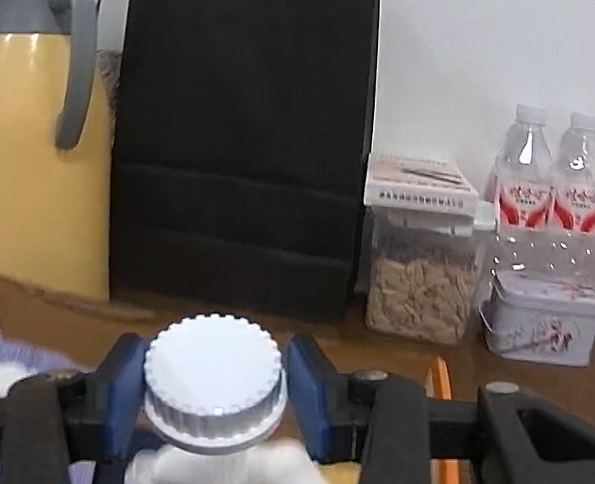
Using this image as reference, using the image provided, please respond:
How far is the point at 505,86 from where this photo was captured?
23.97 inches

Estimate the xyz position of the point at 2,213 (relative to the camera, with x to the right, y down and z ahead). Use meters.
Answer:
(-0.246, -0.022, 0.462)

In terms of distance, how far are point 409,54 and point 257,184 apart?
0.222 m

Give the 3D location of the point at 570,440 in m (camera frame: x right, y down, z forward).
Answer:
(0.041, 0.029, 0.080)

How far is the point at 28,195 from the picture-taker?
461mm

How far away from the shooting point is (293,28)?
1.741 ft

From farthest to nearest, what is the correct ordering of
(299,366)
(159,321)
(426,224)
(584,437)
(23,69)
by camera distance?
(426,224) > (23,69) > (159,321) > (299,366) > (584,437)

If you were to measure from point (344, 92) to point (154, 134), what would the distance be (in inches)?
7.70

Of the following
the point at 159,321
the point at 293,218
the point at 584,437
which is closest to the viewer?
the point at 584,437

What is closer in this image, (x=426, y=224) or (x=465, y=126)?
(x=426, y=224)

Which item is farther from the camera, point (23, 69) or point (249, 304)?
point (249, 304)

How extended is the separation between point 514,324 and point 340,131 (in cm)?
23.8

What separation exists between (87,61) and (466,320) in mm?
396

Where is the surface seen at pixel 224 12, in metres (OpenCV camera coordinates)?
(-0.066, -0.219, 0.547)

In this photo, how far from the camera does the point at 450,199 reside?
1.625 feet

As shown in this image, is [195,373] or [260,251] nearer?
[195,373]

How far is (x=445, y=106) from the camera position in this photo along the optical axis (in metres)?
0.628

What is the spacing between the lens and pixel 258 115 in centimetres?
55.8

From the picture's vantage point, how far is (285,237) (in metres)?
0.573

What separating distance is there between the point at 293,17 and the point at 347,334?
0.976 feet

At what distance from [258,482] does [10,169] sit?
1.127 ft

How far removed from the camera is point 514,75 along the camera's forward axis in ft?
1.980

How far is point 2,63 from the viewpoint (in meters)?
0.443
